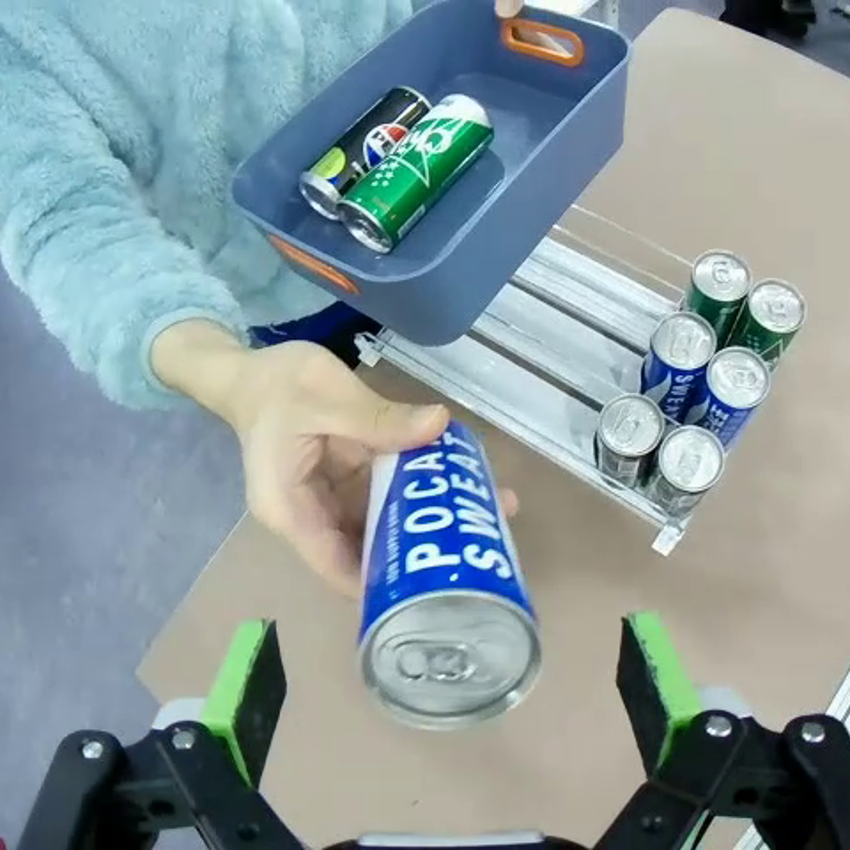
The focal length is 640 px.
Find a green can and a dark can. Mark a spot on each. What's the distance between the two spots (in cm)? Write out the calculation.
Green can: pixel (388, 202), depth ≈ 42.4 cm
Dark can: pixel (385, 124), depth ≈ 44.9 cm
Offset in the image plane ≈ 7.6 cm
Depth offset = 44.9 - 42.4 = 2.5 cm
Total distance = sqrt(offset in the image plane^2 + depth offset^2) = sqrt(7.6^2 + 2.5^2) = 8.0 cm
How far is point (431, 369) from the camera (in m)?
0.67
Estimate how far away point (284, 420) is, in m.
0.28
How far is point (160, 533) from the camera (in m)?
1.64
